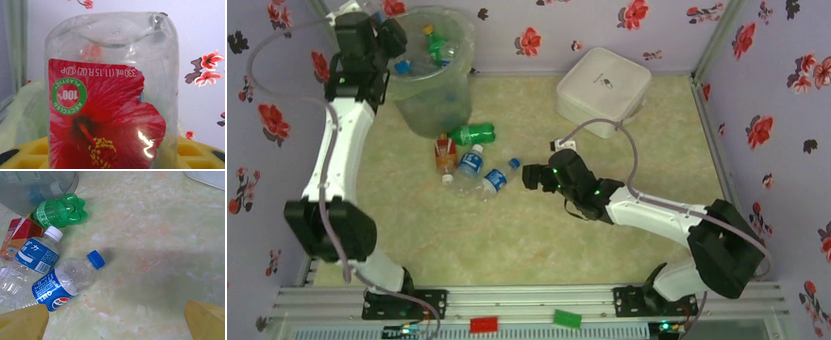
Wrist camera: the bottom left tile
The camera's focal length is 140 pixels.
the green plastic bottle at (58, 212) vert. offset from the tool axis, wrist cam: 1.5 in up
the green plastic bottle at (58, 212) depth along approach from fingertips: 8.5 in
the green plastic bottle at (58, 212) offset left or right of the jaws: 4.5 in to the left
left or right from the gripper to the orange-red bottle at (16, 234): left
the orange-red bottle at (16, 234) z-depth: 11.1 in
